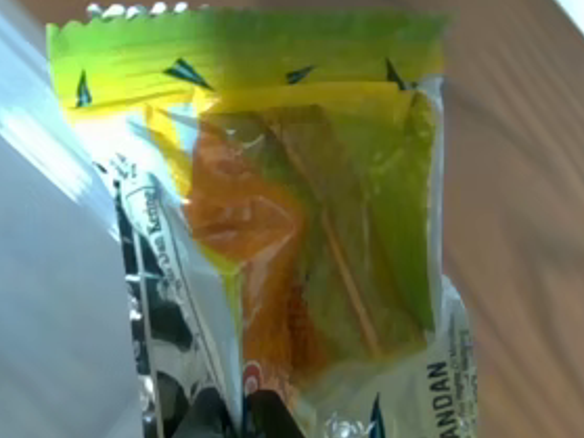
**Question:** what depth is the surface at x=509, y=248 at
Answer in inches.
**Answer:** Close to 13.0 inches.

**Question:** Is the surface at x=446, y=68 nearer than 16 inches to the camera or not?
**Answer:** Yes

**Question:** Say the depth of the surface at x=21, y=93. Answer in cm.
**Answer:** Its depth is about 23.8 centimeters.

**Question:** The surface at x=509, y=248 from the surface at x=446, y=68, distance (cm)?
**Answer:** Close to 8.9 centimeters.

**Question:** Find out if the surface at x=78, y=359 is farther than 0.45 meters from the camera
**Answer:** No

